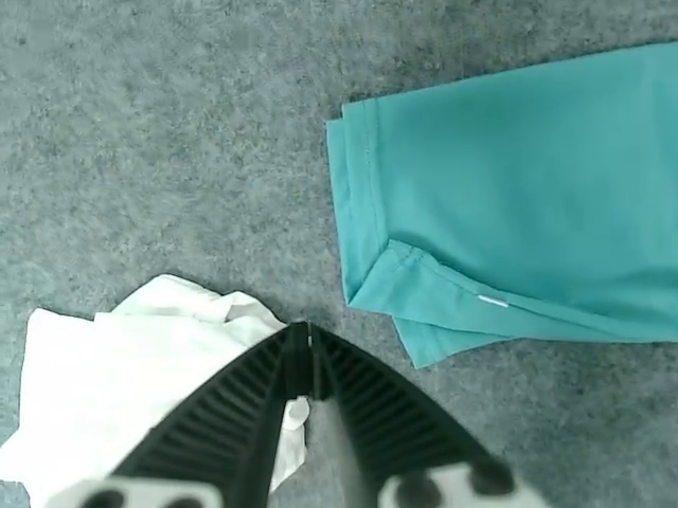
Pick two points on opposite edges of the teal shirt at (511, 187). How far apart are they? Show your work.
Actual span ≈ 13.7 cm
Edge pixels: (500, 73), (526, 338)
Span in pixels = √((526 - 500)² + (338 - 73)²) = 266 px
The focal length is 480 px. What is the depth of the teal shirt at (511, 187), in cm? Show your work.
Distance = focal length · actual span / span in pixels = 480 · 13.7 / 266 = 24.7 cm
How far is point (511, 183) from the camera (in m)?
0.250
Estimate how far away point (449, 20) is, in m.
0.248
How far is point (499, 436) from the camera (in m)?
0.261
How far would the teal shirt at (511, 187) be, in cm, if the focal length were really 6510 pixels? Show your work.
Distance = focal length · actual span / span in pixels = 6510 · 13.7 / 266 = 335.3 cm
